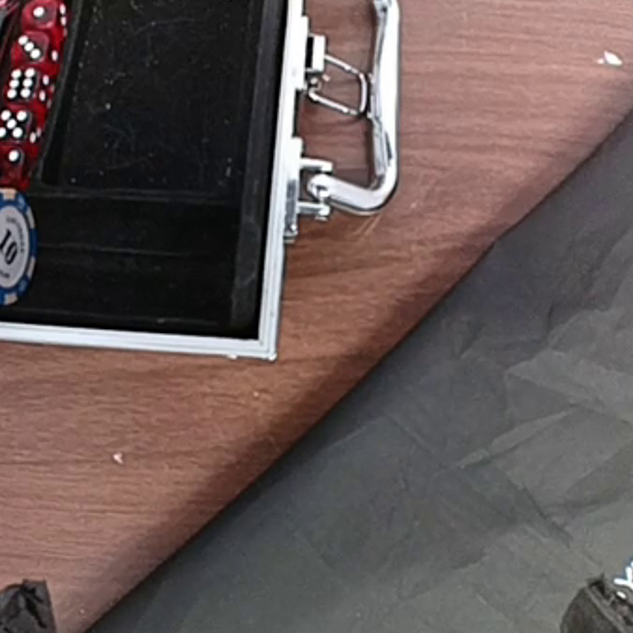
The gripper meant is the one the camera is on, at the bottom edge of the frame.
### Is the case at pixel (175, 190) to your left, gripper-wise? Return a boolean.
true

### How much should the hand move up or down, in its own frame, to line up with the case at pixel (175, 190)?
up: 1.2 in

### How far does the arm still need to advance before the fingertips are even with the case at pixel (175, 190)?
about 6.1 in

